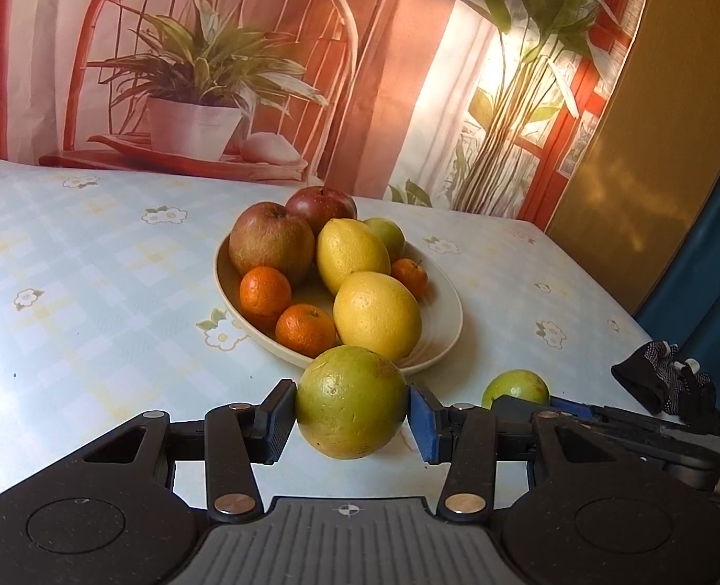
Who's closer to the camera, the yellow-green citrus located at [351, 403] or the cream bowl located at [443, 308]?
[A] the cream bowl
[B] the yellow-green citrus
[B] the yellow-green citrus
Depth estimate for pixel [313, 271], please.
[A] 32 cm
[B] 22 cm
[A] 32 cm
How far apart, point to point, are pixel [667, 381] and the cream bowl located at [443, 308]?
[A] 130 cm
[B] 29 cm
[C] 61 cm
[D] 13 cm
[B] 29 cm
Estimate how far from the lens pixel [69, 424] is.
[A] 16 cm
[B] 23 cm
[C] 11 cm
[A] 16 cm
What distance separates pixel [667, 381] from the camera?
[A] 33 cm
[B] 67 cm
[A] 33 cm
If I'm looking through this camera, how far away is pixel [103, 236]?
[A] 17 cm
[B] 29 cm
[B] 29 cm
